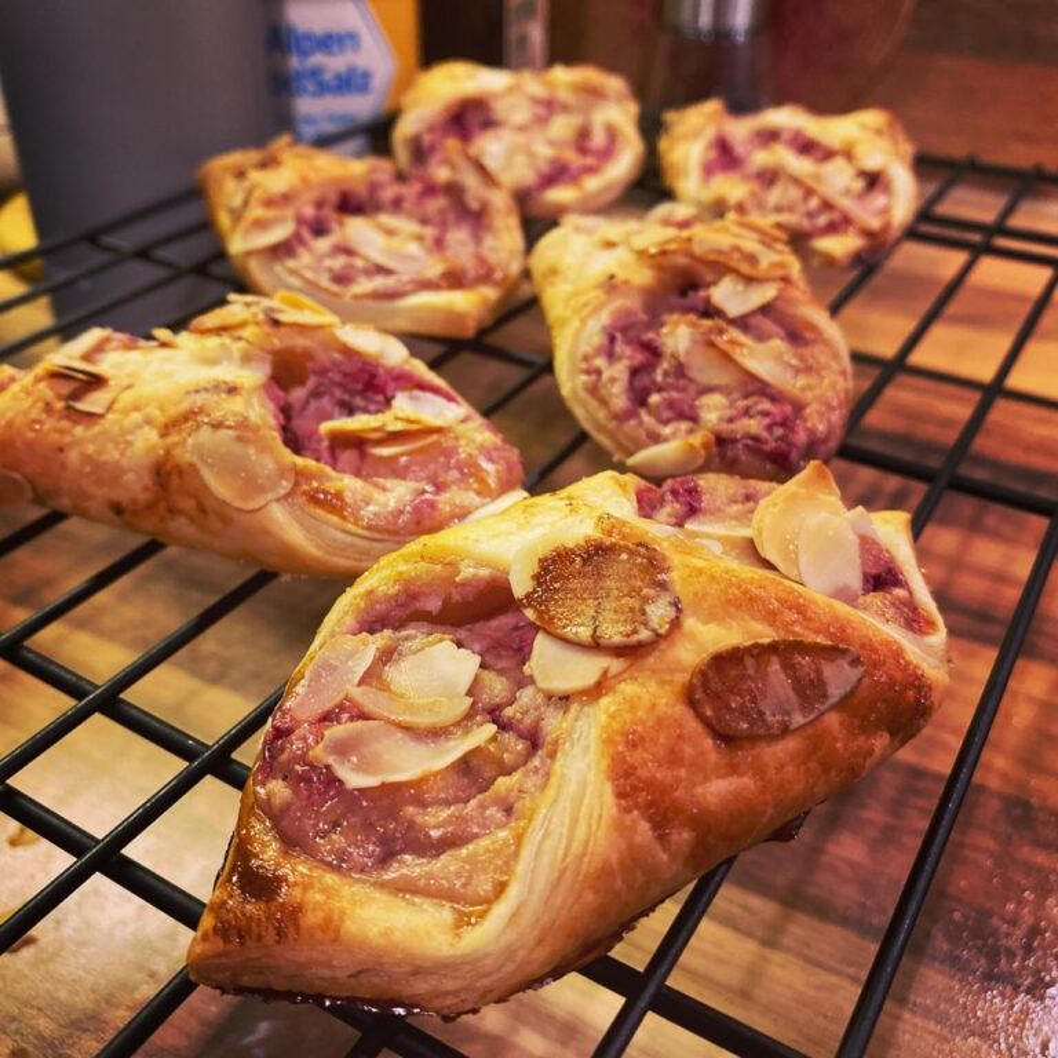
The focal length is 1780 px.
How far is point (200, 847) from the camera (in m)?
0.230
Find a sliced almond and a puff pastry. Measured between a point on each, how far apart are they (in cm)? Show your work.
Sliced almond: pixel (390, 752), depth ≈ 20.0 cm
Puff pastry: pixel (564, 734), depth ≈ 19.9 cm
Offset in the image plane ≈ 2.0 cm
Depth offset = 20.0 − 19.9 = 0.1 cm
Straight-line distance = √(offset in the image plane² + depth offset²) = √(2.0² + 0.1²) = 2.0 cm
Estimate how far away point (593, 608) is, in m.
0.204
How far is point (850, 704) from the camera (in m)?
0.210
